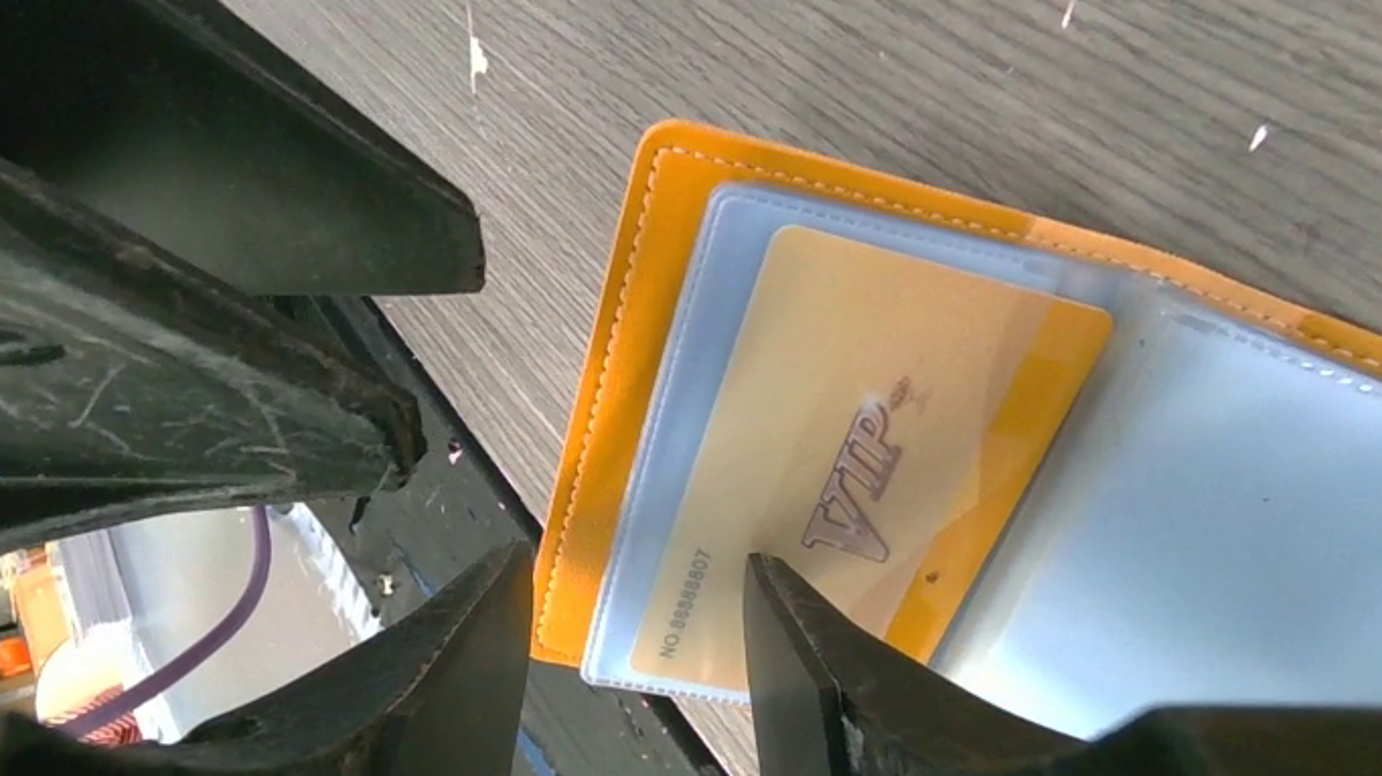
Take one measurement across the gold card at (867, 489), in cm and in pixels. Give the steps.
Physical size: about 5.2 cm
Endpoints: (706, 434), (997, 534)
Apparent size = sqrt((997 - 706)^2 + (534 - 434)^2) = 308 px
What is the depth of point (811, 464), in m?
0.140
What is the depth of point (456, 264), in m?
0.120
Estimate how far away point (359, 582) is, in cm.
35.3
